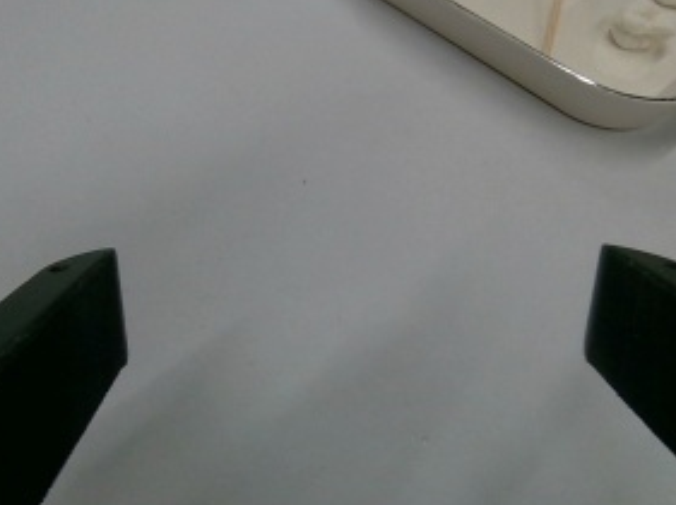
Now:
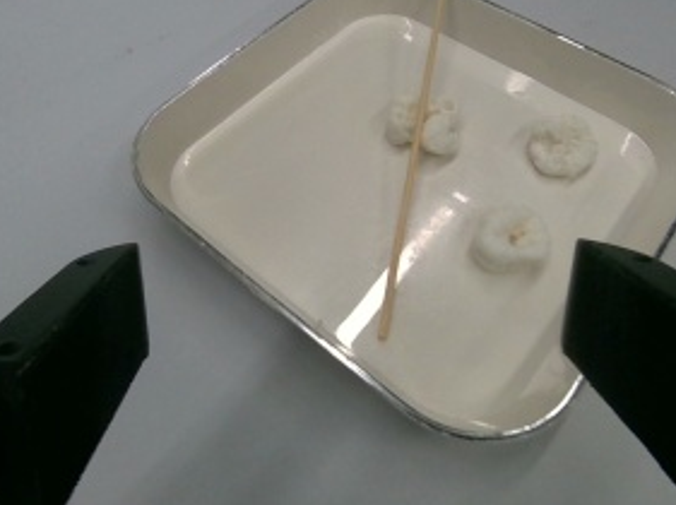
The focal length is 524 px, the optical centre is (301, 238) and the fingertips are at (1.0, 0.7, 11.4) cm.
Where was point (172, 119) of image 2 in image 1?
out of view
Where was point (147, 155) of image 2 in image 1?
out of view
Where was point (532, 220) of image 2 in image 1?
[661, 14]
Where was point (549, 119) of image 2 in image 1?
out of view
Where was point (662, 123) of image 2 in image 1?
out of view
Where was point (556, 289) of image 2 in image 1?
[675, 69]
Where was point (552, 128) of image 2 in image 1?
out of view
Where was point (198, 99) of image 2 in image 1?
out of view
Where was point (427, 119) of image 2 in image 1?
out of view
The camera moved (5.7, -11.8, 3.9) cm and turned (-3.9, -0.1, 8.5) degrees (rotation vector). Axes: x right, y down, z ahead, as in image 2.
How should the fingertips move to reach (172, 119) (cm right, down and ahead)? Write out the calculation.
Same point in image 1: out of view, so can't triangulate
Depth ≈ 18.0 cm
Right of the camera = (x − centre x) × depth / focal length = (172 − 301) × 18.0 / 524 = -4.4 cm
Down from the camera = (y − centre y) × depth / focal length = (119 − 238) × 18.0 / 524 = -4.1 cm
Offset = (right, down, depth) − fingertips = (-4.4, -4.1, 18.0) − (1.0, 0.7, 11.4) = (-5.4, -4.8, 6.6) cm
Between the fingers? no
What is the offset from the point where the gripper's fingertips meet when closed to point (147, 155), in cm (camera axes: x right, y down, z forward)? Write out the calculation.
Same point in image 1: out of view, so can't triangulate
Depth ≈ 17.2 cm
Right of the camera = (x − centre x) × depth / focal length = (147 − 301) × 17.2 / 524 = -5.1 cm
Down from the camera = (y − centre y) × depth / focal length = (155 − 238) × 17.2 / 524 = -2.7 cm
Offset = (right, down, depth) − fingertips = (-5.1, -2.7, 17.2) − (1.0, 0.7, 11.4) = (-6.1, -3.4, 5.8) cm
Between the fingers? no
